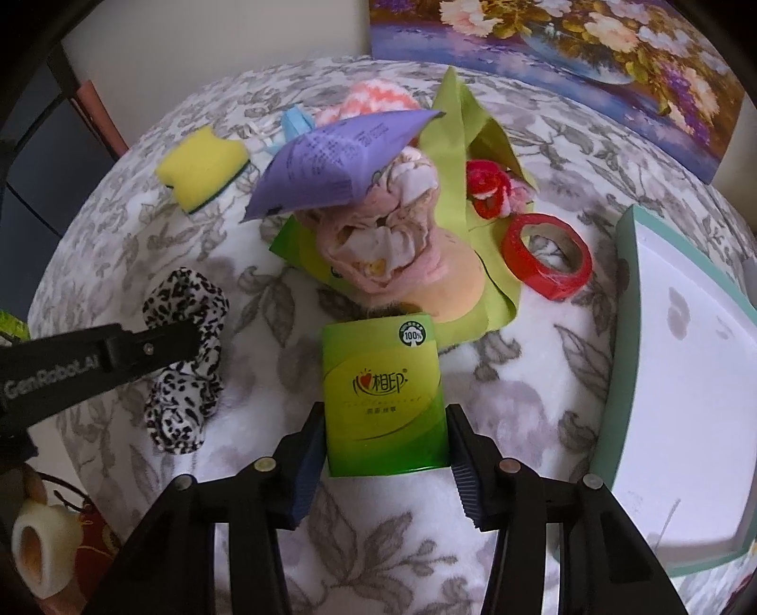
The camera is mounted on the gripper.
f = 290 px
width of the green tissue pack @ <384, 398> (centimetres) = 5
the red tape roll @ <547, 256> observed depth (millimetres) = 159
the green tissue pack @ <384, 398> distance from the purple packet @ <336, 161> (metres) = 0.09
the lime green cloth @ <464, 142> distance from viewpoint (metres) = 0.12
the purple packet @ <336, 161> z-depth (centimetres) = 10
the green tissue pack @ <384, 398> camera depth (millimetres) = 106
